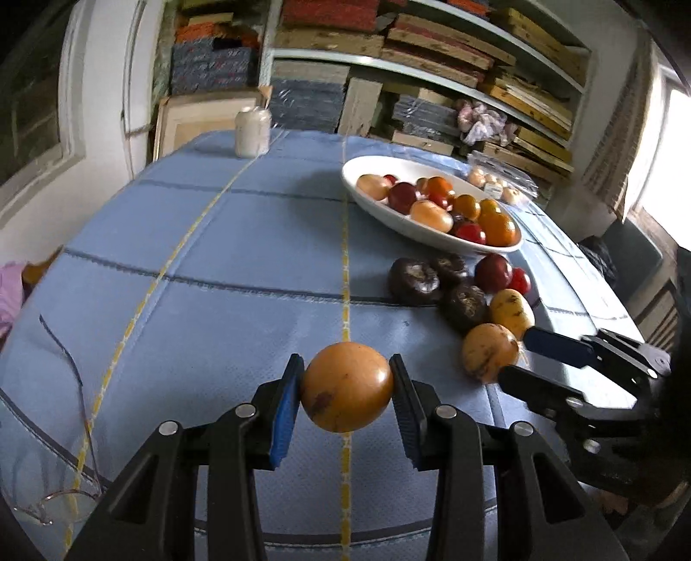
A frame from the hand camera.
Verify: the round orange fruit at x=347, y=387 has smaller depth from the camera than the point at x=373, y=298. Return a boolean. true
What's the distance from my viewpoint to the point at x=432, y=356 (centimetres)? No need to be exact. 18 centimetres
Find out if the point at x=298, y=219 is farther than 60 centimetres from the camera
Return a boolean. false
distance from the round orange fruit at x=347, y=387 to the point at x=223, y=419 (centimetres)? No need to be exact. 5 centimetres
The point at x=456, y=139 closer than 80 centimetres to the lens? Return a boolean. false
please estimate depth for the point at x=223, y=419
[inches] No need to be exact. 3 inches
